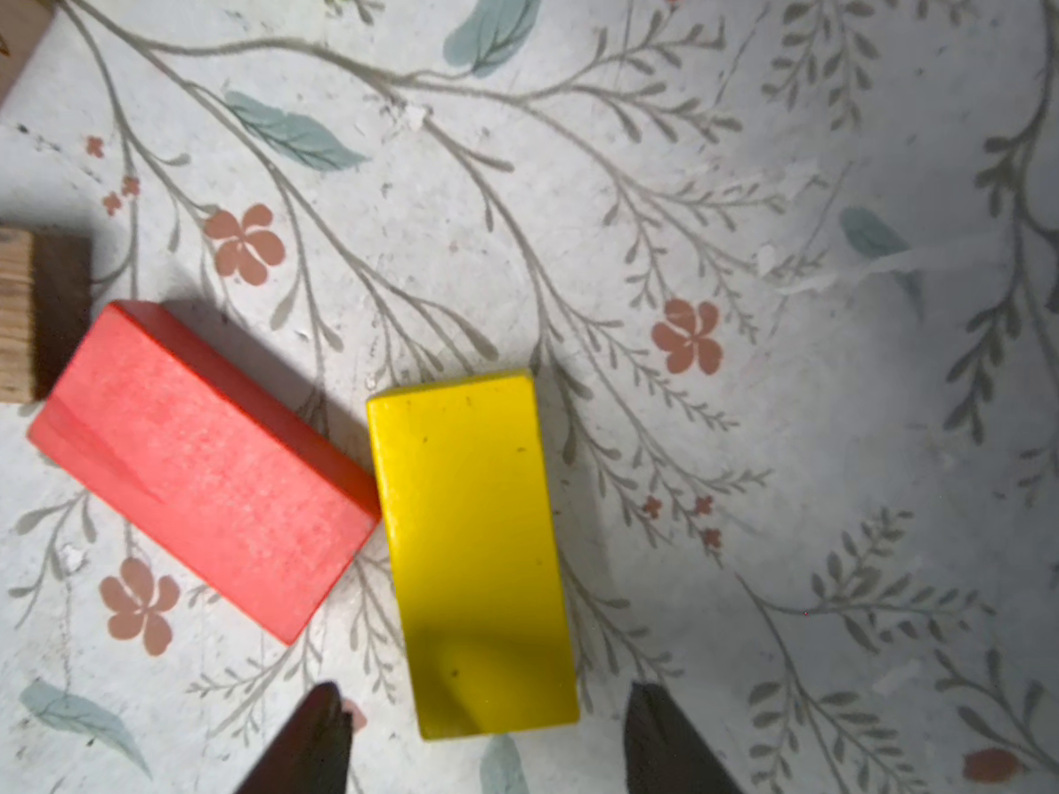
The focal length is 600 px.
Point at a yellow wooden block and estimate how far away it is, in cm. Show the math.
Pixel: (472, 548)
Endpoints: (448, 381), (500, 734)
Span in pixels = √((500 - 448)² + (734 - 381)²) = 357 px
True span ≈ 6.1 cm
Distance = focal length · true span / span in pixels = 600 · 6.1 / 357 = 10.3 cm
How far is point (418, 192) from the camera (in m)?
0.115
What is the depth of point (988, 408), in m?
0.115
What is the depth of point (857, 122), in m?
0.111
